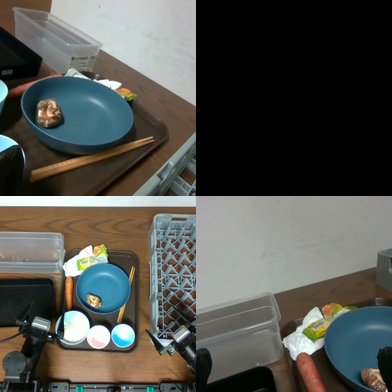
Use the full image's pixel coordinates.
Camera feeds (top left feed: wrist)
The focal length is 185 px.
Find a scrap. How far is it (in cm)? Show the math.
Location: (49, 112)
Edge pixels: (37, 113), (61, 113)
Apparent size = 61 - 37 = 24 px
Physical size ~ 4.1 cm
Depth = focal length * physical size / apparent size = 185 * 4.1 / 24 = 31.6 cm
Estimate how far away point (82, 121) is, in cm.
36.8
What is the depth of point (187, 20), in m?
0.576
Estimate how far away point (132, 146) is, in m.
0.351
